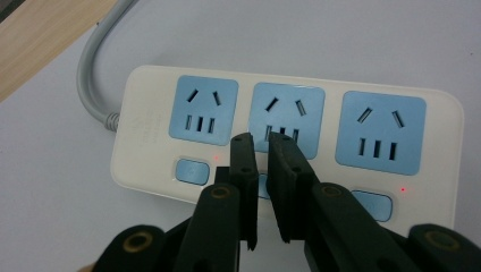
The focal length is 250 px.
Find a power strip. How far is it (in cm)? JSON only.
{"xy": [376, 133], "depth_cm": 10.7}
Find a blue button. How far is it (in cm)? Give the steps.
Location: (191, 170)
Opposite edges: (176, 168), (208, 175)
Size in pixels = √((208 - 176)² + (175 - 168)²) = 33 px
Real size ≈ 1.8 cm
Distance from the camera = focal length × real size / size in pixels = 250 × 1.8 / 33 = 13.6 cm
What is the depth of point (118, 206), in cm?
16.4
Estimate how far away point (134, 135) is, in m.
0.135
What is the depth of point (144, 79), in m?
0.137
